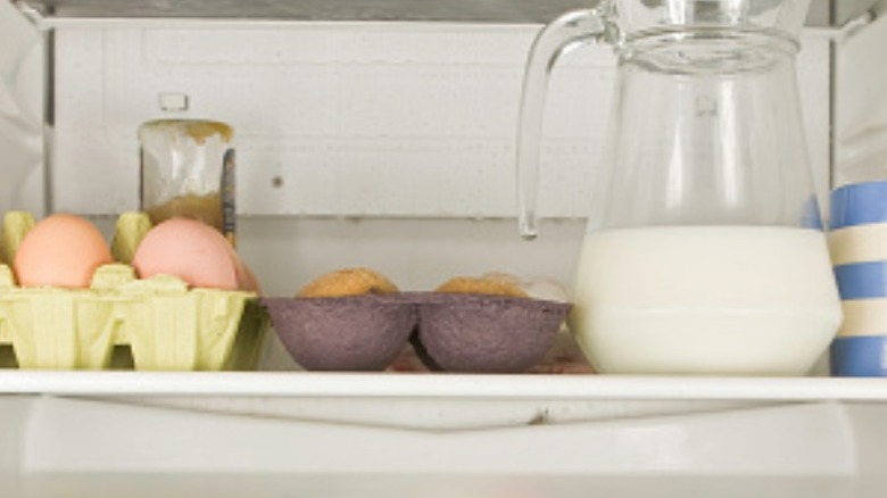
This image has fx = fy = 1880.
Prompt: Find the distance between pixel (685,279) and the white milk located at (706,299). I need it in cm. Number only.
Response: 1.4

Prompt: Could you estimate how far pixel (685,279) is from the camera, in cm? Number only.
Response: 87.1

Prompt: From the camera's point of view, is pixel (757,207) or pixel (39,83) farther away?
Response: pixel (39,83)

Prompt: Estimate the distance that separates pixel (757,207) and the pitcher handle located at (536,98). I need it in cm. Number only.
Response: 11.9

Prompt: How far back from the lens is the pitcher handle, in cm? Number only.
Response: 91.3

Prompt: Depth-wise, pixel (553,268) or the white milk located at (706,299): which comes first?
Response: white milk located at (706,299)

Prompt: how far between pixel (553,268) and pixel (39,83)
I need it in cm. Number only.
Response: 32.1

